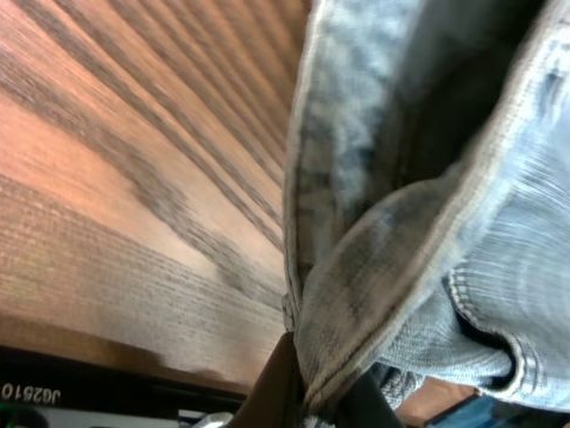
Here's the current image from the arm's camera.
- Am I right that pixel [210, 102] is closer to the camera than pixel [198, 276], or not? Format: JSON
- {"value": true}
- Is pixel [50, 401] more remote from the camera than pixel [50, 158]? Format: JSON
- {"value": true}
- Work out how far pixel [146, 55] is from the camera's viewpoint. (in meters) Roughly is fine. Format: JSON
- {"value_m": 0.12}
- How far apart, point to point, are pixel [50, 401] and pixel [147, 17], in meters? Roughly is fine. Format: JSON
- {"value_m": 0.17}
- Measure how far pixel [210, 102] and pixel [101, 169] are from each other. (in meters) Roughly is fine. Format: JSON
- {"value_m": 0.05}
- How far away does pixel [101, 169] sit from the point where this was shot, in meters? Roughly is fine. Format: JSON
- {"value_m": 0.14}
- Please tell me the depth of pixel [147, 17] as seen from the camera. (in meters) Roughly is fine. Format: JSON
- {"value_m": 0.12}
